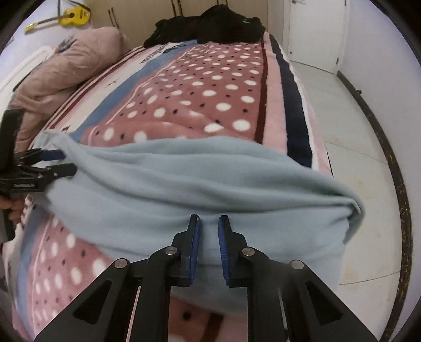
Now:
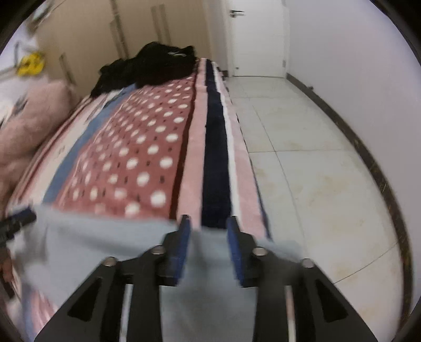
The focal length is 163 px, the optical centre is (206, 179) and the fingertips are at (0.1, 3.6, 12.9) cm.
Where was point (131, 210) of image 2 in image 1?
[212, 129]
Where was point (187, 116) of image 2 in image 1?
[262, 71]
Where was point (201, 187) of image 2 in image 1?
[285, 126]
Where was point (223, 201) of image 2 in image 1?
[305, 144]
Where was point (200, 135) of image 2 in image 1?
[278, 88]
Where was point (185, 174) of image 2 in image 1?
[268, 112]
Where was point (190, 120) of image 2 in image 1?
[266, 75]
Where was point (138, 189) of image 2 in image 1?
[217, 114]
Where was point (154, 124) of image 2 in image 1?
[228, 69]
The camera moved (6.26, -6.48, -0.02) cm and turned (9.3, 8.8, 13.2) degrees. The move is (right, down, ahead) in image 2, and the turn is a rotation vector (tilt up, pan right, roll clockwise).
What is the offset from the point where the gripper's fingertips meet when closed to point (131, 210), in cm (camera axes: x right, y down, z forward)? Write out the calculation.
Match in image 1: (212, 129)
Lens distortion: too large to triangulate
Depth ≈ 18.8 cm
Right of the camera ≈ -9.5 cm
Down from the camera ≈ 3.9 cm
Offset = (right, down, depth) − fingertips = (-9.5, 3.9, 18.8) − (0.1, 3.6, 12.9) = (-9.6, 0.3, 5.9) cm
Between the fingers? no
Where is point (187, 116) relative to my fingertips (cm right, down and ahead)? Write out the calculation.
Match in image 1: (262, 71)
Lens distortion: too large to triangulate
Depth ≈ 32.0 cm
Right of the camera ≈ -4.0 cm
Down from the camera ≈ -13.0 cm
Offset = (right, down, depth) − fingertips = (-4.0, -13.0, 32.0) − (0.1, 3.6, 12.9) = (-4.1, -16.6, 19.1) cm
Between the fingers? no
